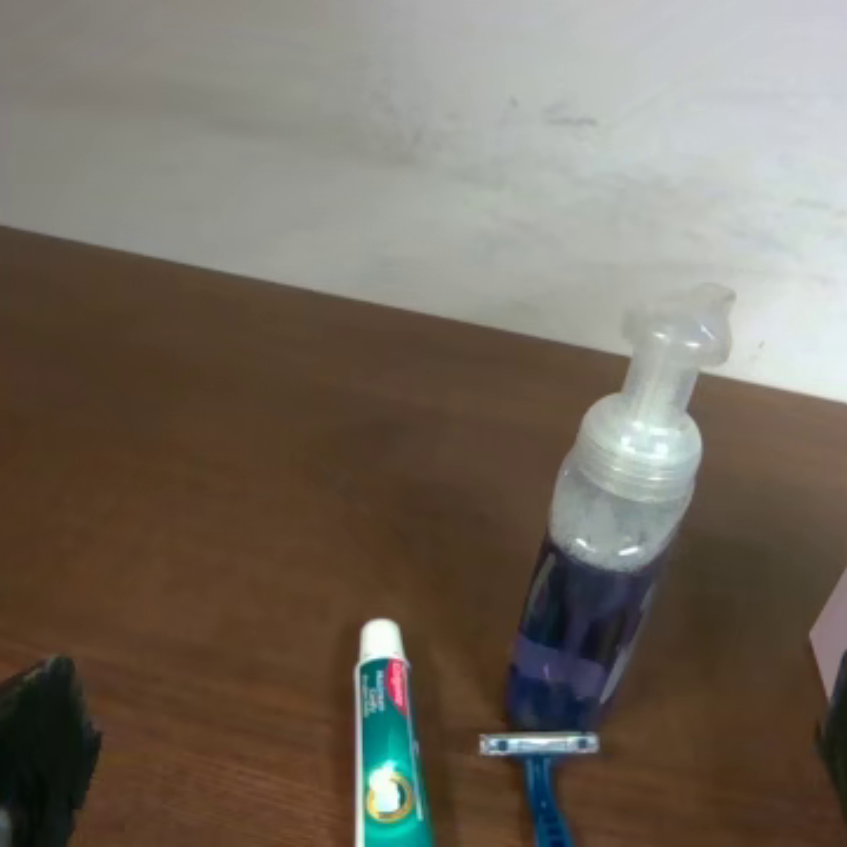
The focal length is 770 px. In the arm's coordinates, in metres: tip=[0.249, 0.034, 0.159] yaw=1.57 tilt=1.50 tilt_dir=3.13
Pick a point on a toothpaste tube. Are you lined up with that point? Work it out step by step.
Toothpaste tube: pixel (398, 801)
Going straight down, the gripper lands: below the picture
Gap right in the picture ≈ 0.003 m
Gap up in the picture ≈ 0.087 m
Picture right, in the arm's axes = (cos(yaw), sin(yaw)) = (cos(1.57), sin(1.57)) = (0.001, 1.000)
Picture up, in the arm's axes = (-sin(yaw), cos(yaw)) = (-1.000, 0.001)
Move = gap right · picture right + gap up · picture up = 0.003 · (0.001, 1.000) + 0.087 · (-1.000, 0.001) = (-0.087, 0.003) m
Target = tip + move = (0.249, 0.034) + (-0.087, 0.003) = (0.162, 0.037) m
Distance to move = √((-0.087)² + 0.003²) = 0.087 m
Lined up (within 0.02 m)? 0.087 ≥ 0.02, so no
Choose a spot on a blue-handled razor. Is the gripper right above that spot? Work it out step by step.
Blue-handled razor: pixel (539, 749)
Going straight down, the gripper lands: below the picture
Gap right in the picture ≈ 0.055 m
Gap up in the picture ≈ 0.121 m
Picture right, in the arm's axes = (cos(yaw), sin(yaw)) = (cos(1.57), sin(1.57)) = (0.001, 1.000)
Picture up, in the arm's axes = (-sin(yaw), cos(yaw)) = (-1.000, 0.001)
Move = gap right · picture right + gap up · picture up = 0.055 · (0.001, 1.000) + 0.121 · (-1.000, 0.001) = (-0.121, 0.055) m
Target = tip + move = (0.249, 0.034) + (-0.121, 0.055) = (0.128, 0.089) m
Distance to move = √((-0.121)² + 0.055²) = 0.133 m
Lined up (within 0.02 m)? 0.133 ≥ 0.02, so no
